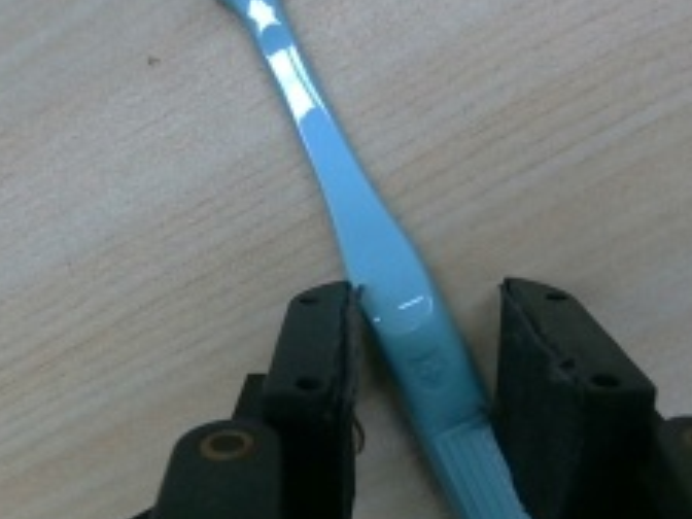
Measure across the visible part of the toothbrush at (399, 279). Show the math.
Physical size ≈ 1.1 cm
Edges: (362, 297), (424, 268)
Size in pixels = √((424 − 362)² + (297 − 268)²) = 68 px
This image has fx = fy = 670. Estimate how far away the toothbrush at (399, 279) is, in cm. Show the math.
Distance = focal length × physical size ÷ size in pixels = 670 × 1.1 ÷ 68 = 10.8 cm
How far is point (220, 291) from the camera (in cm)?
11.2
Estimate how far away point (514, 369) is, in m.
0.087
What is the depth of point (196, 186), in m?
0.110
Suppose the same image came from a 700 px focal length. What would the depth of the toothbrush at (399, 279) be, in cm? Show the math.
Distance = focal length × physical size ÷ size in pixels = 700 × 1.1 ÷ 68 = 11.3 cm
